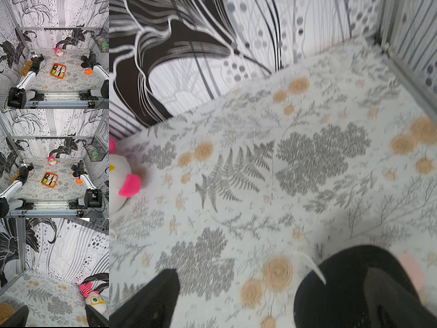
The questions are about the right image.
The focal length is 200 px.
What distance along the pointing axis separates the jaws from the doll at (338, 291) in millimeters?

Estimated 41 mm.

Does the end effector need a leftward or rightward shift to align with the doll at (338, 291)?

Looks like right.

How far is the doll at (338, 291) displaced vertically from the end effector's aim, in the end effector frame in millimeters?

70 mm down relative to the gripper axis.

